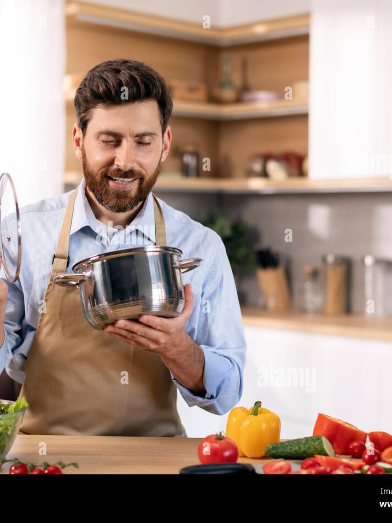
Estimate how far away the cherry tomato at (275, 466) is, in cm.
140.4
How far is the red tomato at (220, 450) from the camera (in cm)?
149.5
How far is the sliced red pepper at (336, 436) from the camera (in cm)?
161.0
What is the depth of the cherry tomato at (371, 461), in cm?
150.7
